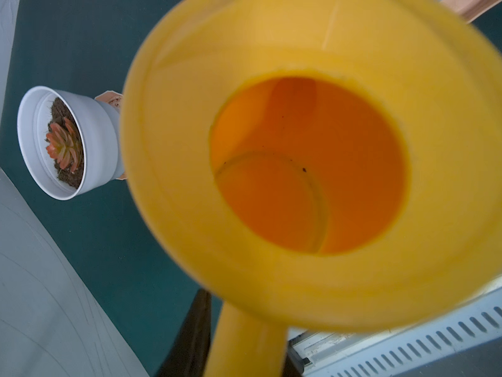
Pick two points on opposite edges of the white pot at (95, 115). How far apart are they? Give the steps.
Physical size ≈ 12.9 cm
Edge pixels: (65, 91), (74, 196)
Size in the image = √((74 − 65)² + (196 − 91)²) = 105 px
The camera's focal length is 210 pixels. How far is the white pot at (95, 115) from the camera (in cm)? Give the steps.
Depth = focal length × physical size ÷ size in the image = 210 × 12.9 ÷ 105 = 25.8 cm
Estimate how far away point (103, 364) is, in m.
0.472
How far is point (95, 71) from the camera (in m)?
0.368
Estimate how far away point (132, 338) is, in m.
0.476
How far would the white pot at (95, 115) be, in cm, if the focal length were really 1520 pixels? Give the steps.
Depth = focal length × physical size ÷ size in the image = 1520 × 12.9 ÷ 105 = 186.7 cm
